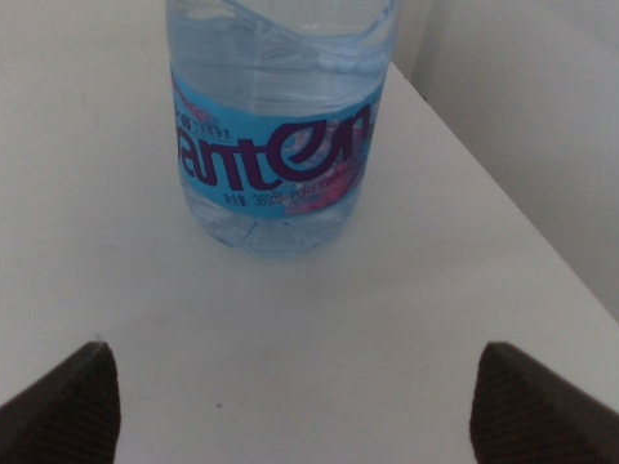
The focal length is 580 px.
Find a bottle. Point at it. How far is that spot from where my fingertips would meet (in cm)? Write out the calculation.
Where the fingertips would meet: at (297, 386), depth ~ 11.9 cm
Bottle: at (280, 62), depth ~ 14.9 cm
Forward = object depth - fingertip depth = 14.9 - 11.9 = 3.0 cm
Right of the fingertips ~ -0.3 cm
Down from the fingertips ~ -7.4 cm
Total distance = sqrt(forward**2 + right**2 + down**2) = sqrt(3.0**2 + (-0.3)**2 + (-7.4)**2) = 8.0 cm
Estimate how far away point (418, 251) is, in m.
0.21
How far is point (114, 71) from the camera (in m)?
0.28
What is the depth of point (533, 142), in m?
0.39
